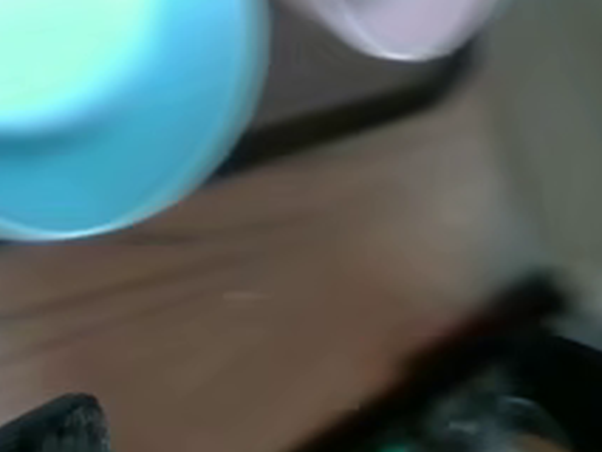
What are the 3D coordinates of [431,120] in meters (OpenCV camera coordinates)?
(0.069, -0.056, 0.486)

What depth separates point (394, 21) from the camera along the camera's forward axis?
413mm

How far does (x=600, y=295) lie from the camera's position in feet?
0.43

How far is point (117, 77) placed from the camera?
35.5 cm

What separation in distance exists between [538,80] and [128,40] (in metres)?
0.25

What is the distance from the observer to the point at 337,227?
46.2 cm

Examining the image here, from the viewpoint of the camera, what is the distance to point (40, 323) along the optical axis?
373 millimetres

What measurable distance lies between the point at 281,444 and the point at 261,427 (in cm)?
1.9

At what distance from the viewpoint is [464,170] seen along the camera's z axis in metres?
0.52

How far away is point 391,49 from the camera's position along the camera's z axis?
38.5cm

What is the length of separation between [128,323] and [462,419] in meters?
0.24

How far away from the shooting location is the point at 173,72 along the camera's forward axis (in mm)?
351

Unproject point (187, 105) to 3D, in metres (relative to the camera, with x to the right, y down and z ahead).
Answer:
(-0.038, -0.043, 0.345)

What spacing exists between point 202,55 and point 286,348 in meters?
0.17

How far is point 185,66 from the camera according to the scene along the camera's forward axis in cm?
34.8

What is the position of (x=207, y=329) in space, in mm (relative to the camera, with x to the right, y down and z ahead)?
(-37, 43, 427)
